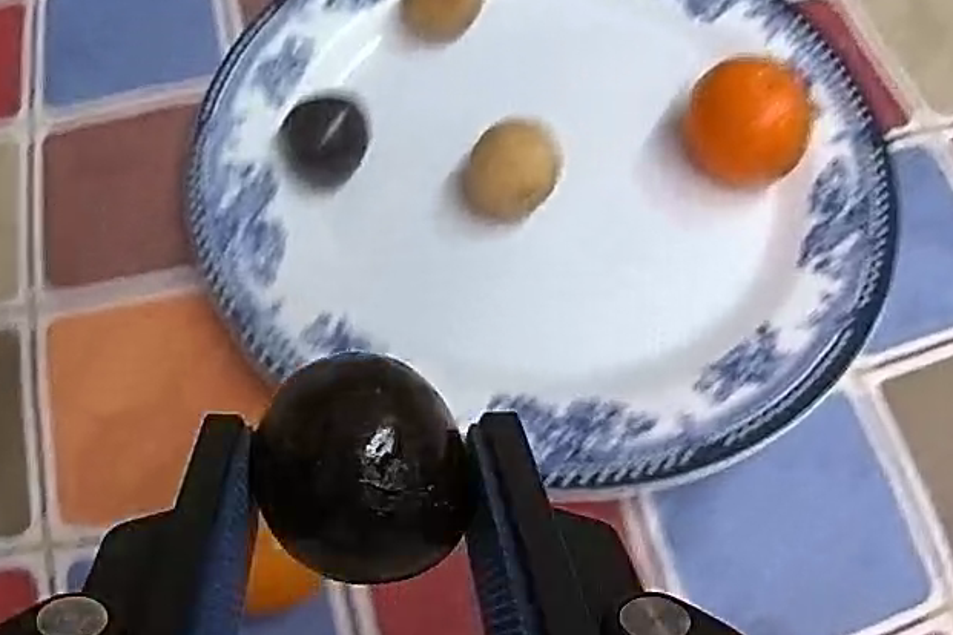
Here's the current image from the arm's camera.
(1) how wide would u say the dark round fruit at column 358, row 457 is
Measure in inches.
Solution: The dark round fruit at column 358, row 457: about 1.0 in.
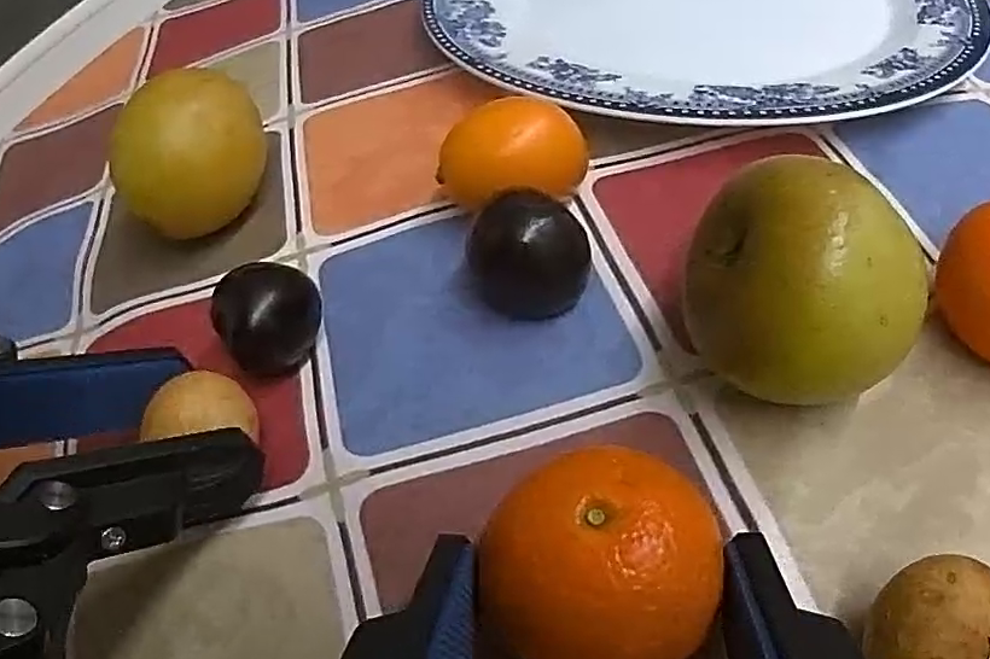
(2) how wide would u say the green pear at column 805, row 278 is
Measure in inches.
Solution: The green pear at column 805, row 278: about 1.9 in.
